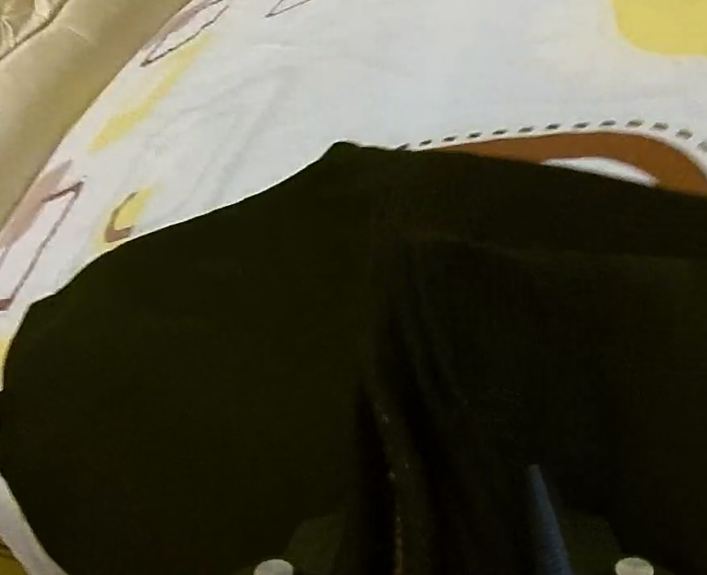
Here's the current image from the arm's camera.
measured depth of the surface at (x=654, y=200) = 0.146 m
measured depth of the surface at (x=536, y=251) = 0.150 m
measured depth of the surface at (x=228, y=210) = 0.276 m
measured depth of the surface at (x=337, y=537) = 0.084 m
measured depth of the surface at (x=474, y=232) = 0.171 m
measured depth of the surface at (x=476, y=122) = 0.246 m
